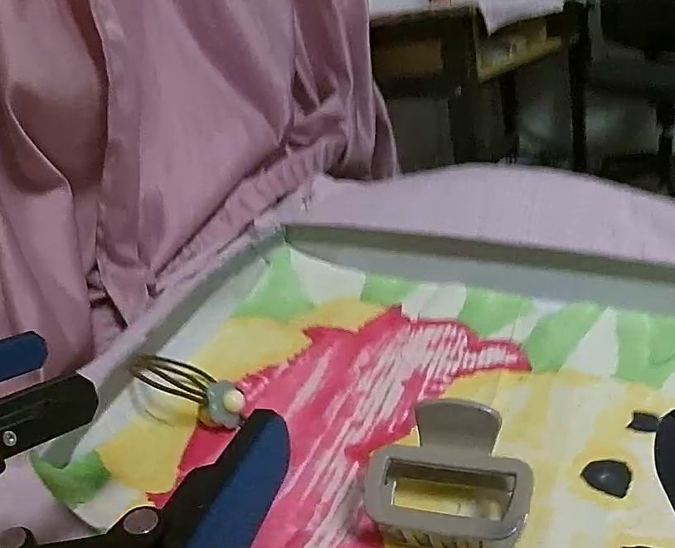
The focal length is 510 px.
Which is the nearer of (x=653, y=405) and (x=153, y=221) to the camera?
(x=653, y=405)

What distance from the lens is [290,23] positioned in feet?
2.680

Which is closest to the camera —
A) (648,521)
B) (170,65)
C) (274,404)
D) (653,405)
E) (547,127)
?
(648,521)

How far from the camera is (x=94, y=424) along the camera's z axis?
245mm

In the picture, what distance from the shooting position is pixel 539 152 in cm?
190.7

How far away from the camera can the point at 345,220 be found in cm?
49.2

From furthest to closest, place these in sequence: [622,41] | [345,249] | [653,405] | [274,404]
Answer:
[622,41] → [345,249] → [274,404] → [653,405]

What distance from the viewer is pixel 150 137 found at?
27.31 inches

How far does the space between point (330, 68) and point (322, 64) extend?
1.9 cm

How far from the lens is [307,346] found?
0.998ft

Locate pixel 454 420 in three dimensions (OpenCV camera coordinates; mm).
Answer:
(43, 56, 184)

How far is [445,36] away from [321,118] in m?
0.277

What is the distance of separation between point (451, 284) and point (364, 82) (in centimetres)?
72.3

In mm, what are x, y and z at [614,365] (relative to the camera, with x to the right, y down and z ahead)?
(146, 50, 240)

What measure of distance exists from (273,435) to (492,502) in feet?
0.387

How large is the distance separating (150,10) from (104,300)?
1.404 feet

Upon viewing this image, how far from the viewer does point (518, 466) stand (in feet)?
0.563

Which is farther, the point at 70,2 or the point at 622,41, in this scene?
the point at 622,41

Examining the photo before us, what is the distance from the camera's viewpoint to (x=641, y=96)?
1.179 metres

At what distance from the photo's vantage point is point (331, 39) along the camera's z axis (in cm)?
88.4

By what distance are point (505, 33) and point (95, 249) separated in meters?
1.007

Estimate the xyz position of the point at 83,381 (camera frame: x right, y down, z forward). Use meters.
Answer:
(-0.091, 0.036, 0.161)

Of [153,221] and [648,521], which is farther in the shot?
[153,221]
